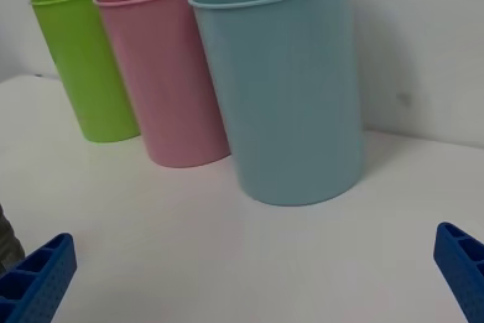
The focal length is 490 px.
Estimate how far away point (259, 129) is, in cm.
47.7
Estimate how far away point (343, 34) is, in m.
0.46
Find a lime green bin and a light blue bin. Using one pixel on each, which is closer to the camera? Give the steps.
Lime green bin: pixel (74, 34), depth: about 65.9 cm
Light blue bin: pixel (282, 64), depth: about 44.0 cm
Depths: 44.0 < 65.9
Answer: light blue bin
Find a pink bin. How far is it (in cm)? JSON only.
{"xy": [155, 40], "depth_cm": 54.9}
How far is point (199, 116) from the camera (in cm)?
59.6
